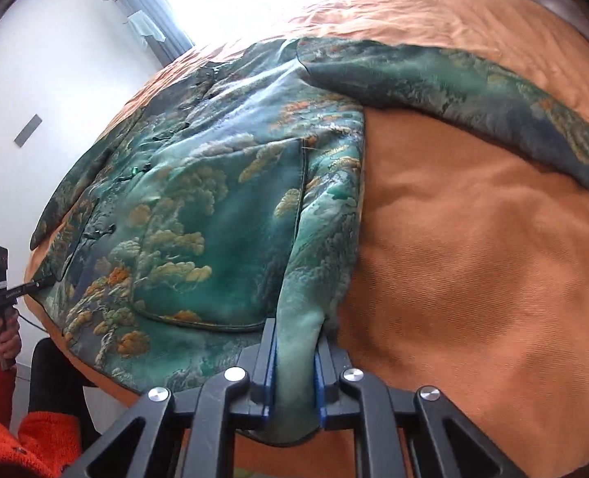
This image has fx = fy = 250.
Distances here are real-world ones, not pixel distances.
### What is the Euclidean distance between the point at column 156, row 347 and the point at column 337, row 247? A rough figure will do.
Around 13 centimeters, point to point.

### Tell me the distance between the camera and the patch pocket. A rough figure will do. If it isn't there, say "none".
It's roughly 16 centimeters from the lens.

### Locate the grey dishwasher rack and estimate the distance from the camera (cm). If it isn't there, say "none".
none

